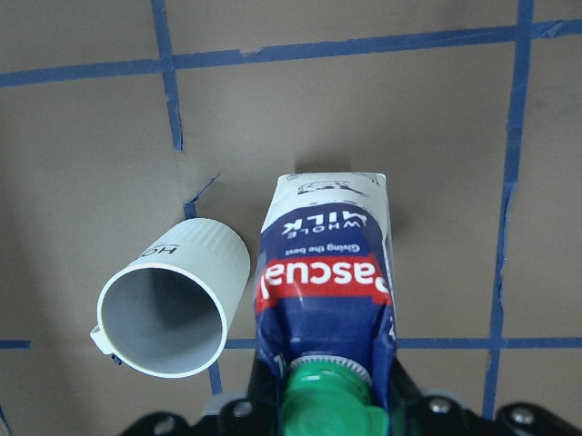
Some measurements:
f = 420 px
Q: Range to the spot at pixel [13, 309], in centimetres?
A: Close to 39.1 centimetres.
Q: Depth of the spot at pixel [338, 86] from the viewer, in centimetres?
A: Close to 29.8 centimetres.
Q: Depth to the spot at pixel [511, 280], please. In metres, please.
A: Somewhere near 0.331 metres.
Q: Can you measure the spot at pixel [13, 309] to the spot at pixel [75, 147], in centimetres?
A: About 17.5 centimetres.
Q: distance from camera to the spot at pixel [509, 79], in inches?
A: 11.2 inches.
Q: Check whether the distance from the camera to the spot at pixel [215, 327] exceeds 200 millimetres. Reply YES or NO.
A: YES
